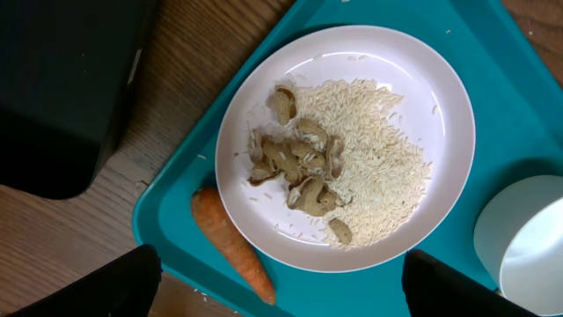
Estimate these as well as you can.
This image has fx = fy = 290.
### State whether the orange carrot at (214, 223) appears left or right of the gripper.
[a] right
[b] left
[b] left

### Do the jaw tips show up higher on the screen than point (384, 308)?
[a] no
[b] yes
[b] yes

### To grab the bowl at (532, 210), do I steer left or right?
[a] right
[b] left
[a] right

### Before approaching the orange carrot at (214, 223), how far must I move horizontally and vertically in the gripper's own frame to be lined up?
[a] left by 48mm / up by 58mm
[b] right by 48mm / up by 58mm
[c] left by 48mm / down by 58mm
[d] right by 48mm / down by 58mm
[c] left by 48mm / down by 58mm

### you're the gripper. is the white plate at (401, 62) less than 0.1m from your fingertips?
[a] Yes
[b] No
[b] No

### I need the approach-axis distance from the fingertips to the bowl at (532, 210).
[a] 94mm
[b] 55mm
[a] 94mm

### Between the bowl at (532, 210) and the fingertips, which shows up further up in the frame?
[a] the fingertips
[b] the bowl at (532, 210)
[b] the bowl at (532, 210)

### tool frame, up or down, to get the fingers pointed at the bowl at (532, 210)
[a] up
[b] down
[b] down

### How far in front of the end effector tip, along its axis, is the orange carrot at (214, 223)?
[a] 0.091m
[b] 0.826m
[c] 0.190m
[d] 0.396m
[a] 0.091m

